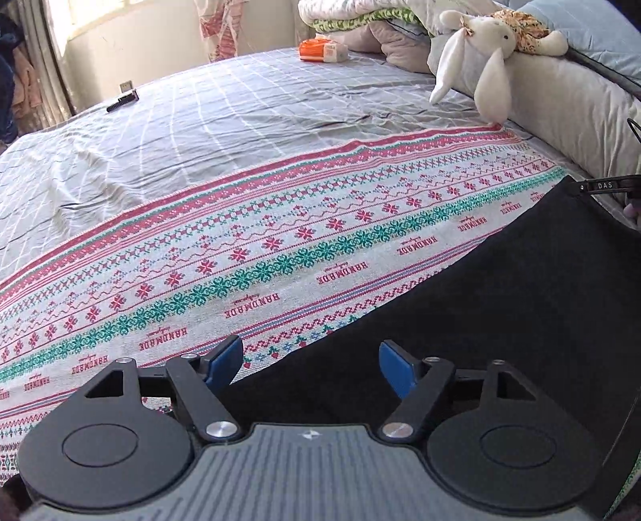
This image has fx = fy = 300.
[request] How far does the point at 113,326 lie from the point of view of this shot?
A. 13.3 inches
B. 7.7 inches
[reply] B. 7.7 inches
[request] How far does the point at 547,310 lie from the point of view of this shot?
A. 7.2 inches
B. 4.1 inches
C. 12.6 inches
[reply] A. 7.2 inches
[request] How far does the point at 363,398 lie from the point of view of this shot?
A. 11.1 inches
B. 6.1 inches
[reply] B. 6.1 inches
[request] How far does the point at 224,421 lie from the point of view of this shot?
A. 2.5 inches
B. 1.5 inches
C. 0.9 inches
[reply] A. 2.5 inches
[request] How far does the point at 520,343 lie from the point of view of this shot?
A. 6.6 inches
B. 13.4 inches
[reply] A. 6.6 inches
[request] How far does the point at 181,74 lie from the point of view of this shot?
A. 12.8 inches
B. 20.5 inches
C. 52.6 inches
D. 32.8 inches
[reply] D. 32.8 inches
